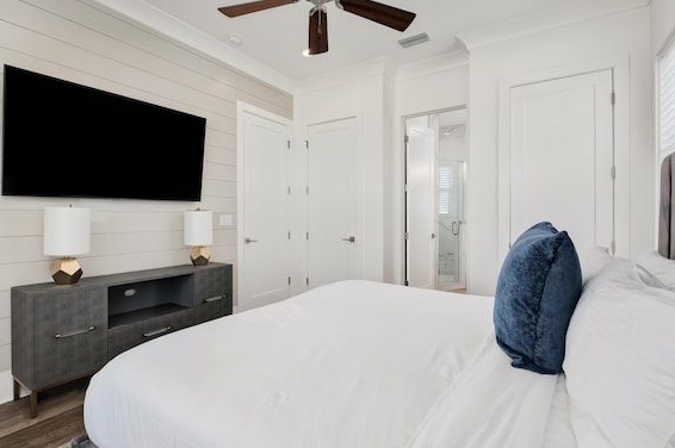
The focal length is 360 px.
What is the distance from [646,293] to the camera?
2.85 feet

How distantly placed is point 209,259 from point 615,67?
3.77 m

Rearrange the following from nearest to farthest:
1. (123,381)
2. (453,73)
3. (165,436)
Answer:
(165,436) < (123,381) < (453,73)

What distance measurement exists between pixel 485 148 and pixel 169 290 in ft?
10.3

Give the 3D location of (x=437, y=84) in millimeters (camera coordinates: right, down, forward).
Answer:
(1076, -1520, 3936)

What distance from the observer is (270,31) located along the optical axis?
328 centimetres

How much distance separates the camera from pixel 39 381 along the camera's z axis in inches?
81.8

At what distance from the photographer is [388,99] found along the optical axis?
13.4ft

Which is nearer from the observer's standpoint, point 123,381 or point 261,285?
point 123,381

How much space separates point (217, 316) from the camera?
314 centimetres

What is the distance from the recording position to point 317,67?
4066mm

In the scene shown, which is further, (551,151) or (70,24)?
(551,151)

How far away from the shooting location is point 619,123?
2.83 metres

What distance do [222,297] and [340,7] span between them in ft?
7.96

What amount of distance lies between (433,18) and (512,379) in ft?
10.0

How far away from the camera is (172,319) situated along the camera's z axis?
277 cm

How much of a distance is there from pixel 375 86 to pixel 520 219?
2077mm

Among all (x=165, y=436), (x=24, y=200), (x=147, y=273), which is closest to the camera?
(x=165, y=436)

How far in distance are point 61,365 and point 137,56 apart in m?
2.40

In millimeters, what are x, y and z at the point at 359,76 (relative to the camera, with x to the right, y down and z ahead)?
(244, -1664, 4085)

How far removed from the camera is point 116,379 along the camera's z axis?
3.85 ft

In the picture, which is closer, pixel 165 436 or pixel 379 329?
pixel 165 436

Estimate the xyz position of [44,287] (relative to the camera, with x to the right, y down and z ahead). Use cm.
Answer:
(-184, 40, 222)
